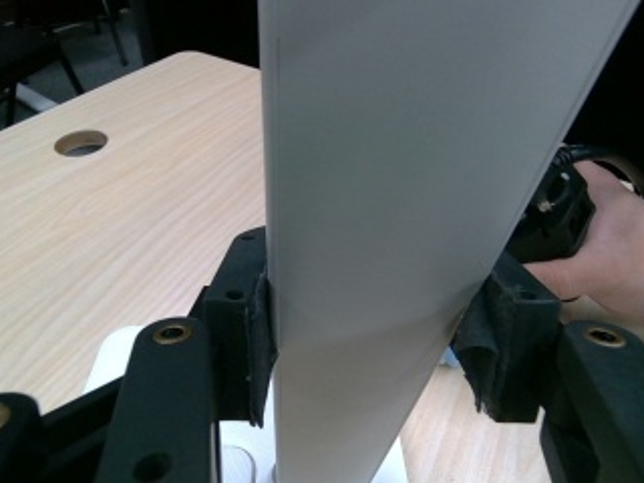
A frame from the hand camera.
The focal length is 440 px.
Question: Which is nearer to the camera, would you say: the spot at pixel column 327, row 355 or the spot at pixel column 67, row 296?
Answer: The spot at pixel column 327, row 355

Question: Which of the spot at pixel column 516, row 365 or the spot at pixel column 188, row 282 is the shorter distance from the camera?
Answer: The spot at pixel column 516, row 365

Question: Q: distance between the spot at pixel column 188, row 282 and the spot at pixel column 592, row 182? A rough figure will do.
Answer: About 26 cm

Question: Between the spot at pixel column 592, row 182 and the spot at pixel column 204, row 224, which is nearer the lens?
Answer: The spot at pixel column 592, row 182

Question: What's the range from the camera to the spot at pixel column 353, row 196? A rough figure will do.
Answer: About 7 cm

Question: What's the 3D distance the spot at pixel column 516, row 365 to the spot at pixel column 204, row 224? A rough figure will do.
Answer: About 31 cm

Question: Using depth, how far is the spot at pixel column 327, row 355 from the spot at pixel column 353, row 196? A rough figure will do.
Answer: About 4 cm

